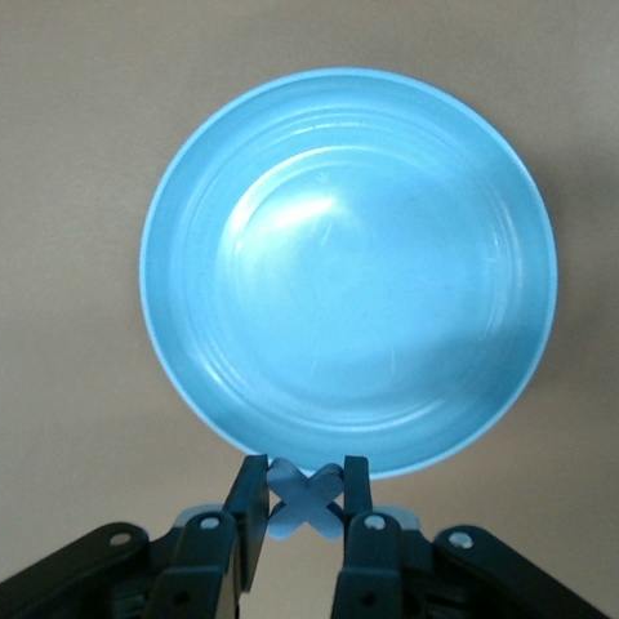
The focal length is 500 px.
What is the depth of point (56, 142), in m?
0.264
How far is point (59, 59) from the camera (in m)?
0.253
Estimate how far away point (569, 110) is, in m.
0.233
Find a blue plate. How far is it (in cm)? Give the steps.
Position in the image: (350, 271)
Endpoints: (142, 251), (555, 290)
Span in pixels = √((555 − 142)² + (290 − 251)²) = 415 px
Physical span ≈ 19.7 cm
Depth = focal length × physical span ÷ span in pixels = 500 × 19.7 ÷ 415 = 23.7 cm
